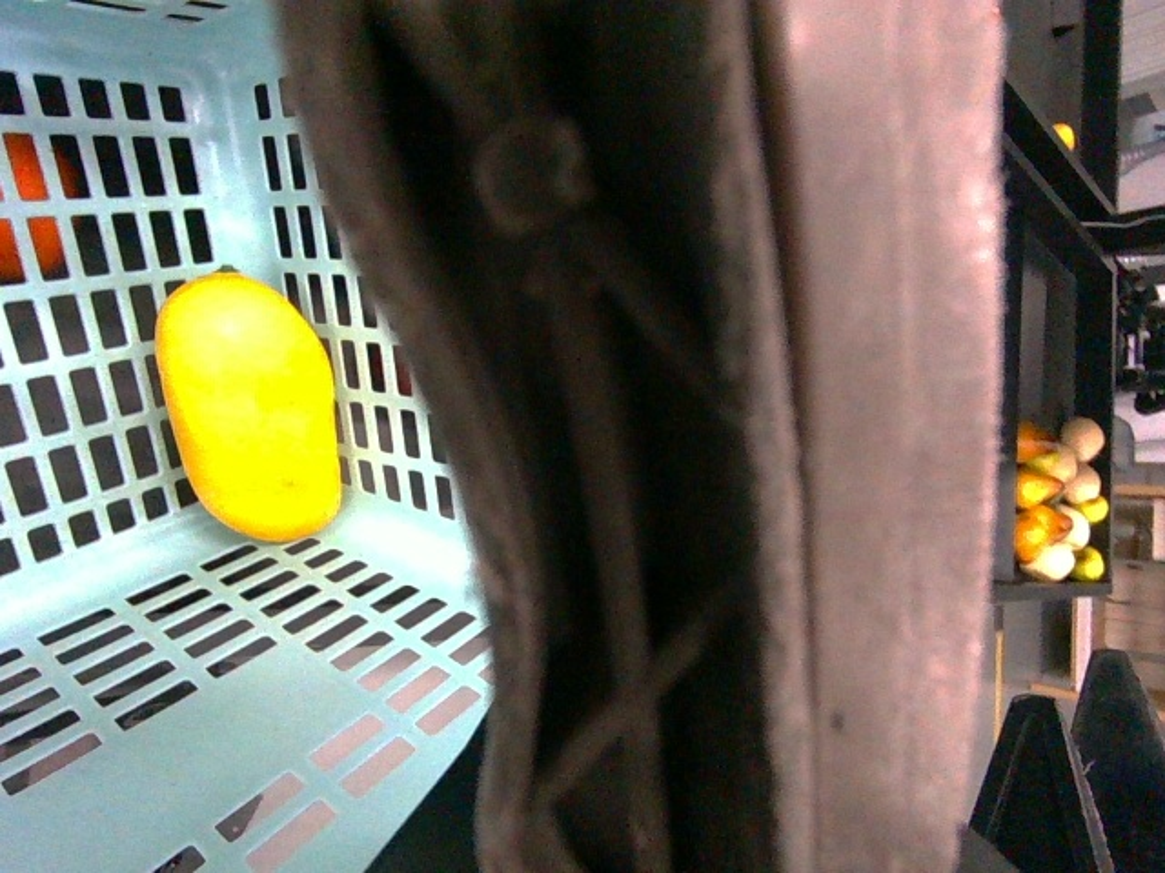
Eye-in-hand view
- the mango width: 0.061 meters
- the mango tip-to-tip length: 0.108 meters
